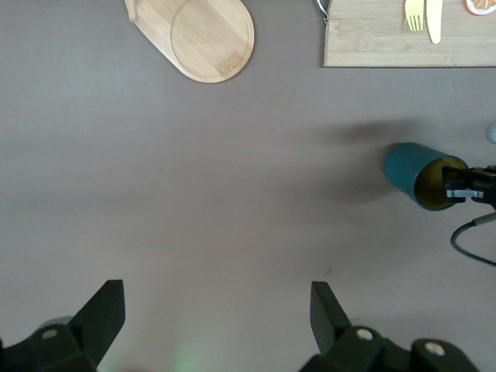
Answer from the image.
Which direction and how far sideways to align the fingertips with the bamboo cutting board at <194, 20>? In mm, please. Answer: 56mm to the left
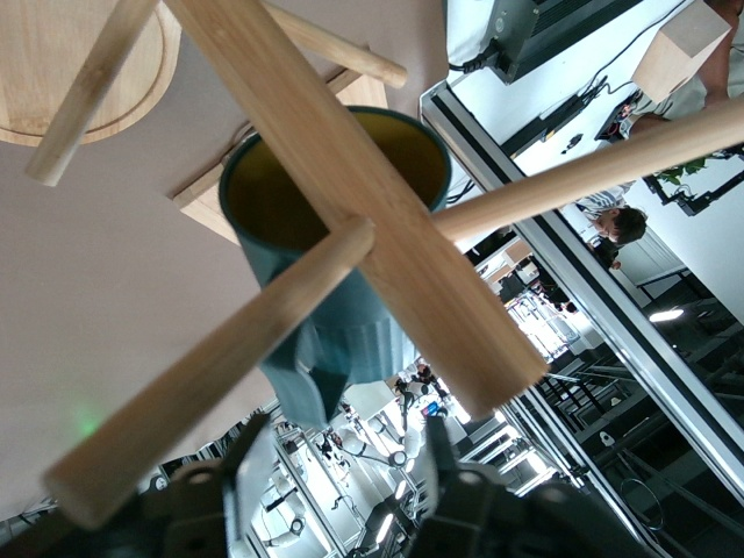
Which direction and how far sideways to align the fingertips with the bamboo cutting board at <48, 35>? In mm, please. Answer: 170mm to the left
